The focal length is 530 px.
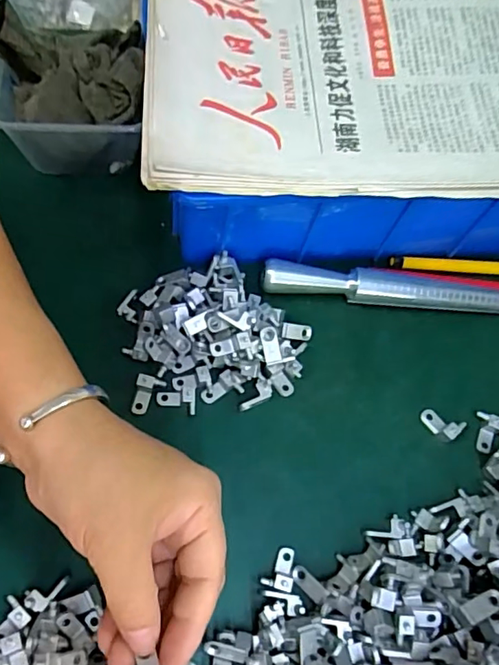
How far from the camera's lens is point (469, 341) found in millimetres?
365

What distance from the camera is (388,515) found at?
308 millimetres

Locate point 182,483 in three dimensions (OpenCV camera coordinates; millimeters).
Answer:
(-29, 66, 219)

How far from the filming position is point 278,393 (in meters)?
0.33

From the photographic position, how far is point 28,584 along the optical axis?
0.859 ft

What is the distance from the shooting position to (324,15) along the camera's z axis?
1.146 ft

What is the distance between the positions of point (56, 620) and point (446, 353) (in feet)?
0.93

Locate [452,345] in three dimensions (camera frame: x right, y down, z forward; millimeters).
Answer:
(133, 12, 362)

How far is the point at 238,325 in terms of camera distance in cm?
31.1

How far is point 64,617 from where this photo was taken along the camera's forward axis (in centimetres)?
24.8

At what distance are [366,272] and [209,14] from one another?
18.7 cm

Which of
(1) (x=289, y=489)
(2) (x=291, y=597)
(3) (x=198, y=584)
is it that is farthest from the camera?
(1) (x=289, y=489)

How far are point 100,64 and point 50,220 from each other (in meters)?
0.11

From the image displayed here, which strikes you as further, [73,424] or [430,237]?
[430,237]

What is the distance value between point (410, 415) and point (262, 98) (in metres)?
0.21

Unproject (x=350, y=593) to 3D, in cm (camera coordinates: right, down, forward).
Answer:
(5.4, 14.3, 27.8)

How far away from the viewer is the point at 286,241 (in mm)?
356

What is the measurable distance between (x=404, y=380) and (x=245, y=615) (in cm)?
17.5

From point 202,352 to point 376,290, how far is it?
0.412 ft

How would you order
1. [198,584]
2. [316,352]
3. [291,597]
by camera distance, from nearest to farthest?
[198,584] → [291,597] → [316,352]

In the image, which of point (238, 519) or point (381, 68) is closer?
point (238, 519)

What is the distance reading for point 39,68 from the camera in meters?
0.37
